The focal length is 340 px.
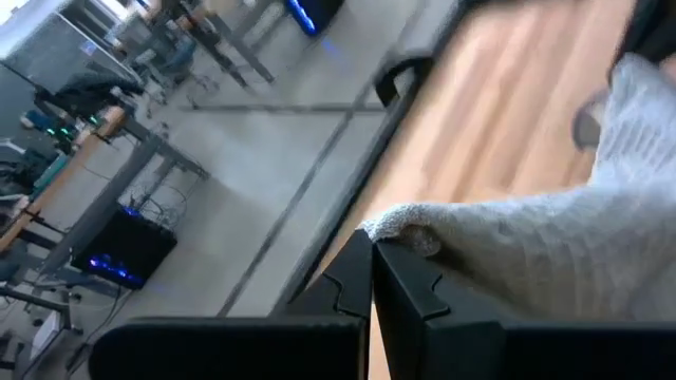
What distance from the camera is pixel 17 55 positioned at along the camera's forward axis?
10.847 ft

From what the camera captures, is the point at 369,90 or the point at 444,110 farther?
the point at 369,90

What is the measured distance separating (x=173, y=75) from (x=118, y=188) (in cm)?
225.5

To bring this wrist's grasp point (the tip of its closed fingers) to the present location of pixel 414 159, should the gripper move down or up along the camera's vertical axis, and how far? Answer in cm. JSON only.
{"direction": "up", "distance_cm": 6.6}

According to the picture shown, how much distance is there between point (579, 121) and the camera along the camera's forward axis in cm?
37.0

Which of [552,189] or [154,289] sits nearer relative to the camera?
[552,189]

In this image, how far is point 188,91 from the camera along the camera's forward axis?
4799mm

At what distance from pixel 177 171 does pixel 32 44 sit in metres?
1.86

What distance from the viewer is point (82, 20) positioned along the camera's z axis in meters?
3.84

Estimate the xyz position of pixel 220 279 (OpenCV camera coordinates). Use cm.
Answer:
(-81.7, 58.4, 231.1)

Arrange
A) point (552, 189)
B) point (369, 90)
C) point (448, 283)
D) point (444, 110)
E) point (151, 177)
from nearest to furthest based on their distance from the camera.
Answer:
point (448, 283), point (552, 189), point (444, 110), point (369, 90), point (151, 177)

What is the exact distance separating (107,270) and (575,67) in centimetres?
328.5

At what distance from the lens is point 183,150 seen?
3.99 metres

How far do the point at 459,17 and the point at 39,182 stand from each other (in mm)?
3794

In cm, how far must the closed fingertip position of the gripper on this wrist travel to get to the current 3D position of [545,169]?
32.7

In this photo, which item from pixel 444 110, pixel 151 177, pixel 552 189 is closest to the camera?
pixel 552 189

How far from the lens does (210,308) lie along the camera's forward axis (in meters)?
2.19

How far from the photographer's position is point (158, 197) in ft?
11.23

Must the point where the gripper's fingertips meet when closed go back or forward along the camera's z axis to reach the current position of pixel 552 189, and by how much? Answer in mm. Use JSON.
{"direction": "forward", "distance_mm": 232}

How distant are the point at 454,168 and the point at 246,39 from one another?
3.92 m

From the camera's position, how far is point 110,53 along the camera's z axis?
4011 mm

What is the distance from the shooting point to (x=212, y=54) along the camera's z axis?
3.95 meters

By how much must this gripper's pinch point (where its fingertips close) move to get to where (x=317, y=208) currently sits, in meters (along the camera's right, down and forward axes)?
(-0.158, 0.078, 2.056)

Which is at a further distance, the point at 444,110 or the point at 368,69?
the point at 368,69

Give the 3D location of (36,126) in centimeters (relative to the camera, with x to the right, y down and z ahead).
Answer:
(-281.2, -61.9, 312.5)

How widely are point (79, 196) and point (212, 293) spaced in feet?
6.36

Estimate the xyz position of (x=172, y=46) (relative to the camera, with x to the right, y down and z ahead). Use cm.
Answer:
(-214.0, -186.2, 431.7)
